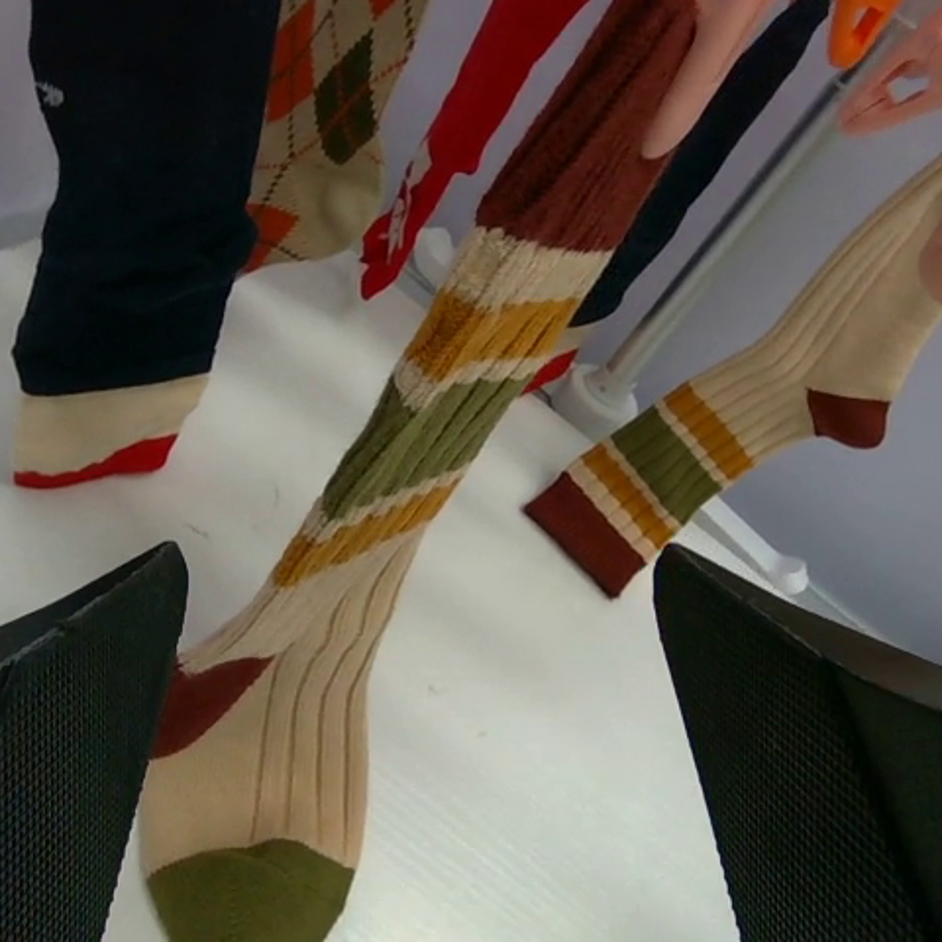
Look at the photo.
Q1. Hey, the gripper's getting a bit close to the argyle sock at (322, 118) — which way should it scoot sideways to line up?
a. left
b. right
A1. a.

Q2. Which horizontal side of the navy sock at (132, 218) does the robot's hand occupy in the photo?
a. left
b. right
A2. b.

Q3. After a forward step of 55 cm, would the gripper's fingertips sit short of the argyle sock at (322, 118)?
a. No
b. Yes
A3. a.

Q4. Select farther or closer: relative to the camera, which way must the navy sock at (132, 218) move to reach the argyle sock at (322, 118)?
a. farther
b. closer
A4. a.

